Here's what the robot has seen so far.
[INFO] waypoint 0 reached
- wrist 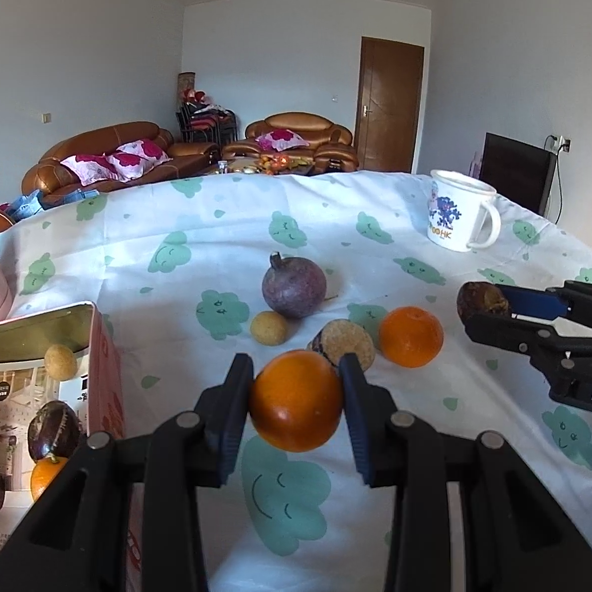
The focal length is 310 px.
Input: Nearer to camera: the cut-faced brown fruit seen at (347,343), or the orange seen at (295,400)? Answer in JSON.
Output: {"value": "orange"}
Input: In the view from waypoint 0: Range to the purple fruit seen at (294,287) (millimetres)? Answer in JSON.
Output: {"value_mm": 228}
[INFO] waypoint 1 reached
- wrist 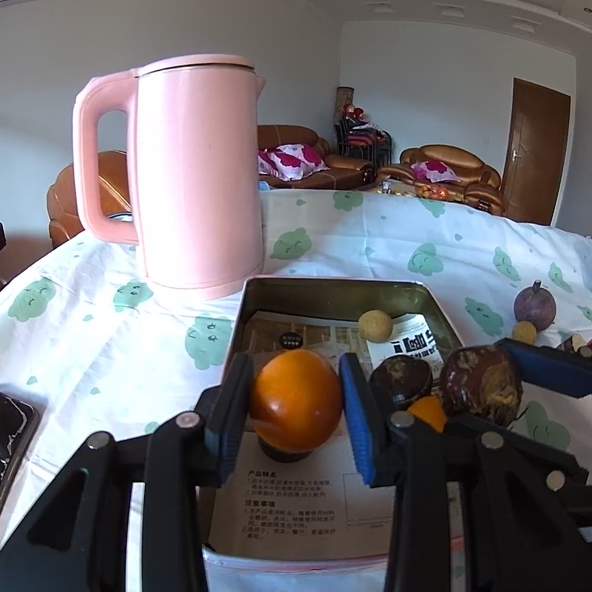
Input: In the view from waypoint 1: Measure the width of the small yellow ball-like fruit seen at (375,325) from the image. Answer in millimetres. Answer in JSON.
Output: {"value_mm": 28}
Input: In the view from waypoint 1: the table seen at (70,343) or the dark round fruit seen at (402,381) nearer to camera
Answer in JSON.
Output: {"value": "dark round fruit"}
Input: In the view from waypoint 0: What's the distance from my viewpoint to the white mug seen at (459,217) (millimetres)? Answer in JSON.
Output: {"value_mm": 356}
